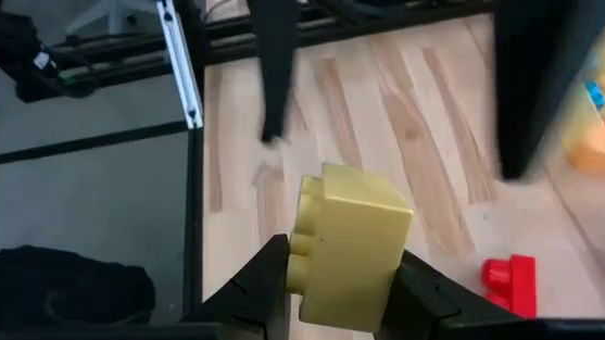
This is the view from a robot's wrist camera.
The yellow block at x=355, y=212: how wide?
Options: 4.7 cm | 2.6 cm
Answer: 2.6 cm
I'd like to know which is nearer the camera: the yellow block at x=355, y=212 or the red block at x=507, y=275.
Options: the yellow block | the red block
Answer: the yellow block
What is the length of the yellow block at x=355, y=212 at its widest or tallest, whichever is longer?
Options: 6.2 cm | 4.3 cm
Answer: 4.3 cm
